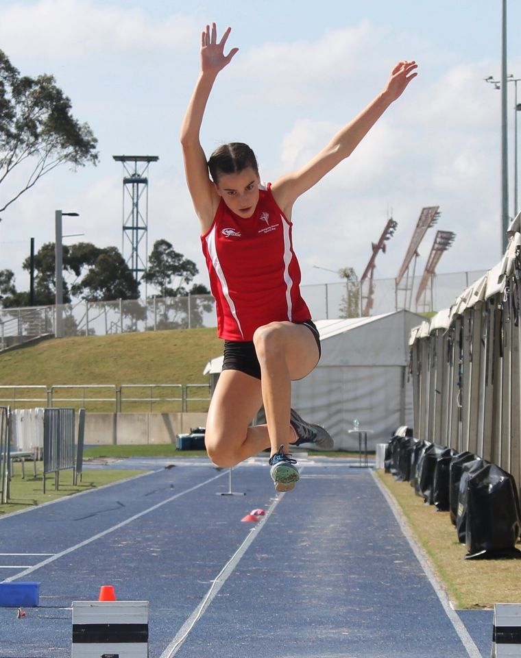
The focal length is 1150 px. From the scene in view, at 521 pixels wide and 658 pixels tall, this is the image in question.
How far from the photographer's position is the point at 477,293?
13.8 metres

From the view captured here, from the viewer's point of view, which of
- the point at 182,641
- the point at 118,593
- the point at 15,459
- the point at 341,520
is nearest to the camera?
the point at 182,641

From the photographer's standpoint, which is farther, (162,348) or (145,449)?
(162,348)

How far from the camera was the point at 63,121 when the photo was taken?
48.5m

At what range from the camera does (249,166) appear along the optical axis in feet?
18.2

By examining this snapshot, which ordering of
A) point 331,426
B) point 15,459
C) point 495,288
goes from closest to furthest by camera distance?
point 495,288 < point 15,459 < point 331,426

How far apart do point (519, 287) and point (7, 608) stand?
5.86 meters

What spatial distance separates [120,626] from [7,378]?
52431 millimetres

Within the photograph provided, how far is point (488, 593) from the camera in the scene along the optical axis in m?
10.2

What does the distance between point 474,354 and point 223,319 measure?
32.8 ft

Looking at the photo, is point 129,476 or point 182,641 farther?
point 129,476

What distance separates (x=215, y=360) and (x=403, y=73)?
1210 inches

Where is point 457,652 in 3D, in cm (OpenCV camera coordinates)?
(136, 223, 791)

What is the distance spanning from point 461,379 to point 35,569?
749 centimetres

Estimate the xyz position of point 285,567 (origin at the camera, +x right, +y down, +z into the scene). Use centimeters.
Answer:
(26, 252, 1212)

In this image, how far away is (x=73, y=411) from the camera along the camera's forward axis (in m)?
21.4

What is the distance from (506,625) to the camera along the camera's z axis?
4.90 meters

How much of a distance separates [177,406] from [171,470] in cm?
1873

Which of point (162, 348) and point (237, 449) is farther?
point (162, 348)

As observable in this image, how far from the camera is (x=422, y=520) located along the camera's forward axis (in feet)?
53.6

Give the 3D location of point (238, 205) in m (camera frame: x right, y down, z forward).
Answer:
(-0.11, -0.60, 5.60)

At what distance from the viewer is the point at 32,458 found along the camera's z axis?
26297mm

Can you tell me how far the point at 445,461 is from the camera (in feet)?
57.8
